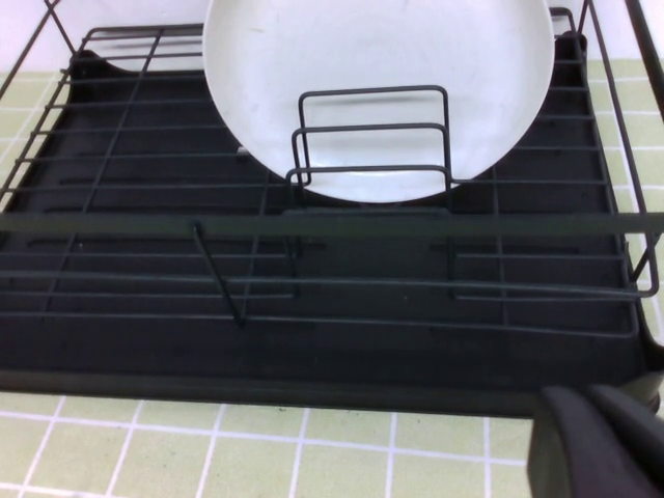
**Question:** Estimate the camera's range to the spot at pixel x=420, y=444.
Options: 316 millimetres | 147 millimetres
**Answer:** 316 millimetres

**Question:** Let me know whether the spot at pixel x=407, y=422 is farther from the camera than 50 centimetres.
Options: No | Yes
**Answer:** No

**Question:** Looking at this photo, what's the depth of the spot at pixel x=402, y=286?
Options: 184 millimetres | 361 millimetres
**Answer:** 361 millimetres

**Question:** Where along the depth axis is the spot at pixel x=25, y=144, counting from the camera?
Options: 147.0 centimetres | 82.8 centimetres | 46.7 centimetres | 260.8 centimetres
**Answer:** 46.7 centimetres

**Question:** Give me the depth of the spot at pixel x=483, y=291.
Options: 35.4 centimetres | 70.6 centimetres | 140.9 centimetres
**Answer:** 35.4 centimetres

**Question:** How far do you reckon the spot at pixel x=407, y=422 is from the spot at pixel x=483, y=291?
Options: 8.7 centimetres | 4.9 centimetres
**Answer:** 8.7 centimetres

